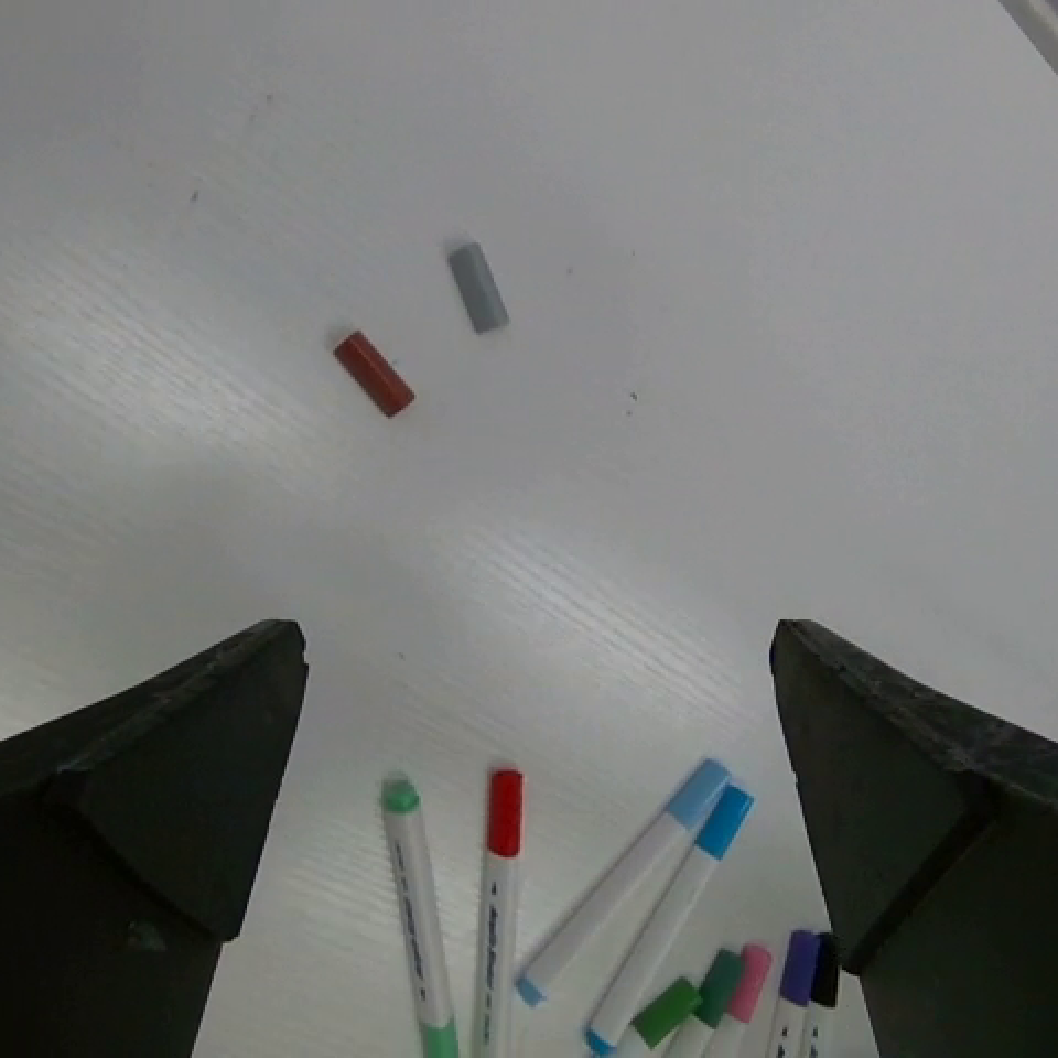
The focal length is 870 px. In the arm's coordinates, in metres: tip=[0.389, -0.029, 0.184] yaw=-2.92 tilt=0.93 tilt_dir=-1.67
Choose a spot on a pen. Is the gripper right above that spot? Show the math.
Pen: pixel (404, 825)
Going straight down, the gripper lands at: (368, 578)
Gap right in the picture ≈ 0.012 m
Gap up in the picture ≈ -0.090 m
Picture right, in the arm's axes = (cos(yaw), sin(yaw)) = (cos(-2.92), sin(-2.92)) = (-0.976, -0.220)
Picture up, in the arm's axes = (-sin(yaw), cos(yaw)) = (0.220, -0.976)
Move = gap right × picture right + gap up × picture up = 0.012 × (-0.976, -0.220) + (-0.090) × (0.220, -0.976) = (-0.032, 0.085) m
New position = tip + move = (0.389, -0.029) + (-0.032, 0.085) = (0.357, 0.056) m
Length of the move = √((-0.032)² + 0.085²) = 0.091 m
Lined up (within 0.02 m)? 0.091 ≥ 0.02, so no
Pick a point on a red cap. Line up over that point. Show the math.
Red cap: pixel (508, 783)
Going straight down, the gripper lands at: (368, 578)
Gap right in the picture ≈ 0.051 m
Gap up in the picture ≈ -0.080 m
Picture right, in the arm's axes = (cos(yaw), sin(yaw)) = (cos(-2.92), sin(-2.92)) = (-0.976, -0.220)
Picture up, in the arm's axes = (-sin(yaw), cos(yaw)) = (0.220, -0.976)
Move = gap right × picture right + gap up × picture up = 0.051 × (-0.976, -0.220) + (-0.080) × (0.220, -0.976) = (-0.067, 0.067) m
New position = tip + move = (0.389, -0.029) + (-0.067, 0.067) = (0.322, 0.038) m
Length of the move = √((-0.067)² + 0.067²) = 0.095 m
Already lined up (within 0.02 m)? 0.095 ≥ 0.02, so no
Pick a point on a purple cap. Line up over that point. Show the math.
Purple cap: pixel (801, 959)
Going straight down, the gripper lands at: (368, 578)
Gap right in the picture ≈ 0.190 m
Gap up in the picture ≈ -0.179 m
Picture right, in the arm's axes = (cos(yaw), sin(yaw)) = (cos(-2.92), sin(-2.92)) = (-0.976, -0.220)
Picture up, in the arm's axes = (-sin(yaw), cos(yaw)) = (0.220, -0.976)
Move = gap right × picture right + gap up × picture up = 0.190 × (-0.976, -0.220) + (-0.179) × (0.220, -0.976) = (-0.225, 0.133) m
New position = tip + move = (0.389, -0.029) + (-0.225, 0.133) = (0.164, 0.104) m
Length of the move = √((-0.225)² + 0.133²) = 0.261 m
Already lined up (within 0.02 m)? 0.261 ≥ 0.02, so no
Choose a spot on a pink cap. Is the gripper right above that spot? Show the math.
Pink cap: pixel (757, 957)
Going straight down, the gripper lands at: (368, 578)
Gap right in the picture ≈ 0.168 m
Gap up in the picture ≈ -0.174 m
Picture right, in the arm's axes = (cos(yaw), sin(yaw)) = (cos(-2.92), sin(-2.92)) = (-0.976, -0.220)
Picture up, in the arm's axes = (-sin(yaw), cos(yaw)) = (0.220, -0.976)
Move = gap right × picture right + gap up × picture up = 0.168 × (-0.976, -0.220) + (-0.174) × (0.220, -0.976) = (-0.202, 0.133) m
New position = tip + move = (0.389, -0.029) + (-0.202, 0.133) = (0.187, 0.104) m
Length of the move = √((-0.202)² + 0.133²) = 0.242 m
Lined up (within 0.02 m)? 0.242 ≥ 0.02, so no
